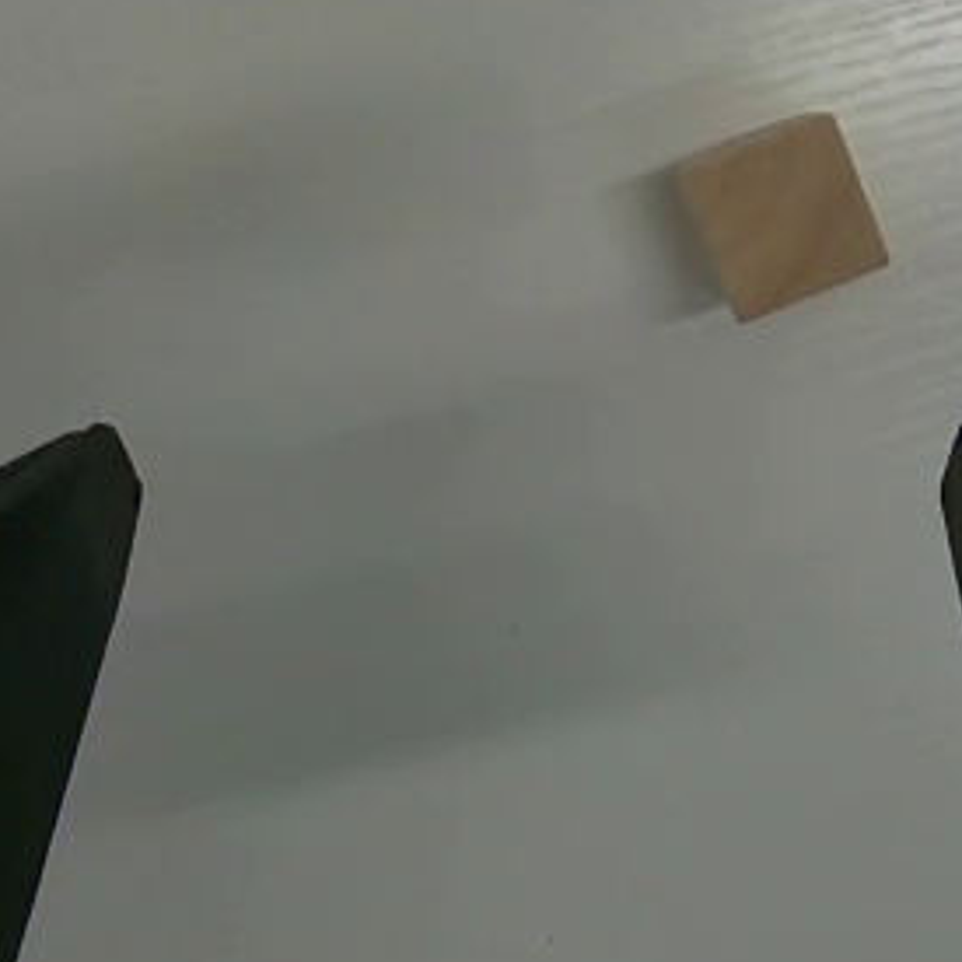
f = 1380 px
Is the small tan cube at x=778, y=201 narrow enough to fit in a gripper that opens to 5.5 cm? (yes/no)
yes
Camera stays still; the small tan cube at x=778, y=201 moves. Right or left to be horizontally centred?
left
